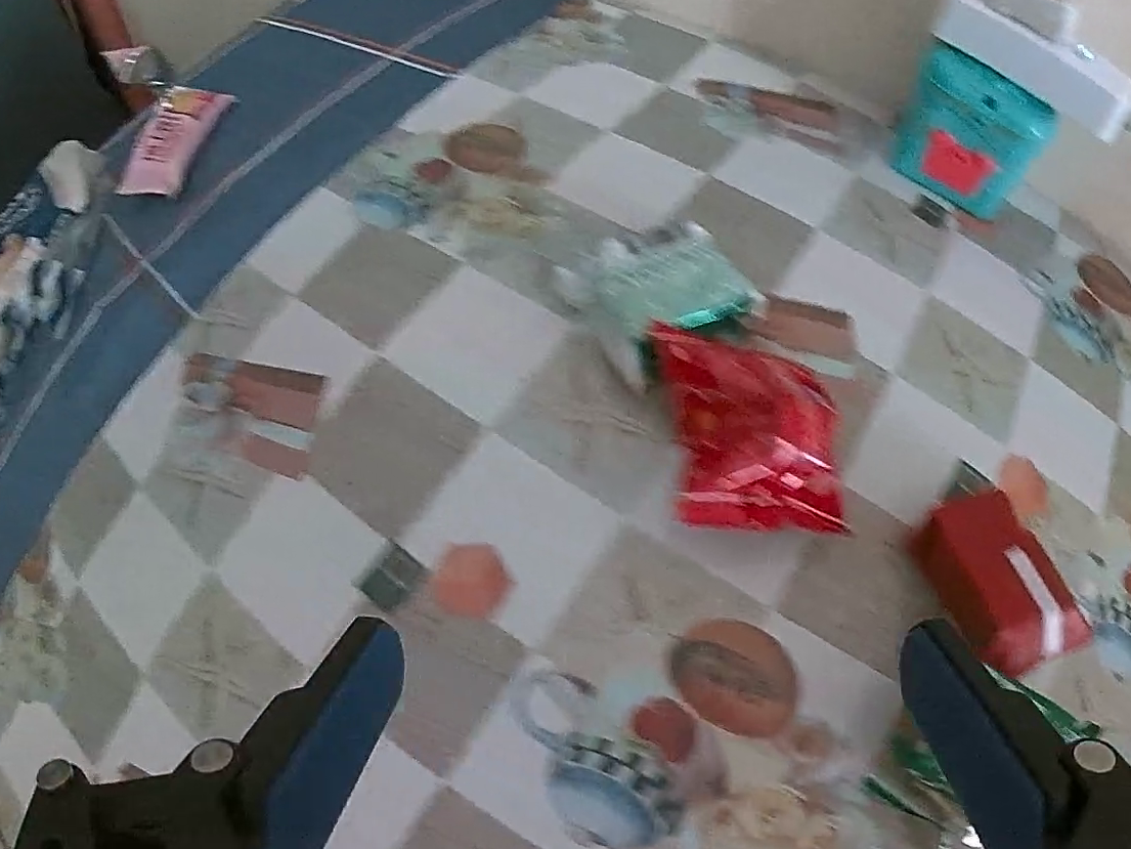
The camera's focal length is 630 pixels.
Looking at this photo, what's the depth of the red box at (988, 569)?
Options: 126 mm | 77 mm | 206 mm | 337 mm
206 mm
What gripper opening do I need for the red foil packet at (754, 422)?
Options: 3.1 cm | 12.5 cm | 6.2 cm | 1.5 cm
6.2 cm
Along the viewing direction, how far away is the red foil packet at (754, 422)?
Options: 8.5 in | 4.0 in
8.5 in
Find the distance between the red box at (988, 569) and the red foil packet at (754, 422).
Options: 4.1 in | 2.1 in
4.1 in
